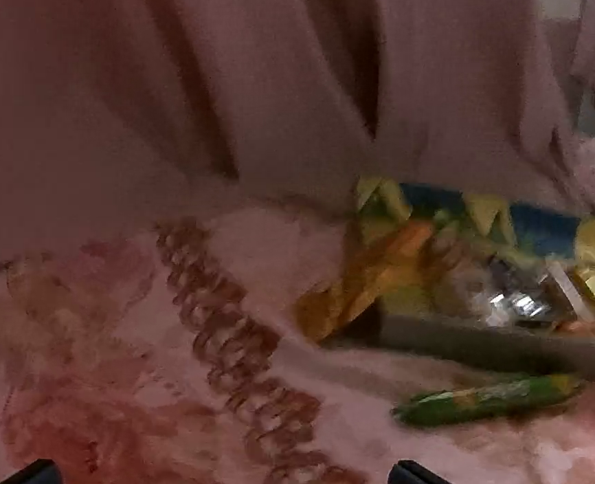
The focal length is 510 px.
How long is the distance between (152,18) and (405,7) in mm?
300

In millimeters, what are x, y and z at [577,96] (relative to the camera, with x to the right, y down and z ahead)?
(547, -305, 863)

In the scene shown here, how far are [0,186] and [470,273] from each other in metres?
0.380

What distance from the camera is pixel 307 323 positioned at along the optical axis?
0.311 m

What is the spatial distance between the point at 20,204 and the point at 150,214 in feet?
0.358

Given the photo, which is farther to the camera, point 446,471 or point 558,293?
point 558,293

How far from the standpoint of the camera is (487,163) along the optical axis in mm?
667

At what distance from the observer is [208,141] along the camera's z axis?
51.6 centimetres

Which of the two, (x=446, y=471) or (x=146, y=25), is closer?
(x=446, y=471)

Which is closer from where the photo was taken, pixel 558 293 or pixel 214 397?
pixel 214 397

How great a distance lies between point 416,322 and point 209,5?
336 millimetres

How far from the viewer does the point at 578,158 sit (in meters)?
0.663

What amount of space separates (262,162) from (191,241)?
0.183m

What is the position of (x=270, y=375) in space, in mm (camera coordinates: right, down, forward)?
(-14, 72, 271)

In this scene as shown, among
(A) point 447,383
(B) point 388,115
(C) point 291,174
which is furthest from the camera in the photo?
(B) point 388,115

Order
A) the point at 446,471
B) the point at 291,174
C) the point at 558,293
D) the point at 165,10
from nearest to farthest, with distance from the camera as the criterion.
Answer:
1. the point at 446,471
2. the point at 558,293
3. the point at 165,10
4. the point at 291,174

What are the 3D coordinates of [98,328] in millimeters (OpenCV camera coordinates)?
(-117, 49, 283)

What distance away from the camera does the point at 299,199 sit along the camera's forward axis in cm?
51.6

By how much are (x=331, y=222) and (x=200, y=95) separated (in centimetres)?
18.0

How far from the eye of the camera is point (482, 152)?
668 mm

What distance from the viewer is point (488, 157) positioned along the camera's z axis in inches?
26.30

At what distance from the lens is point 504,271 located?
0.390 meters

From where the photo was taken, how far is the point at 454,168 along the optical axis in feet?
2.193
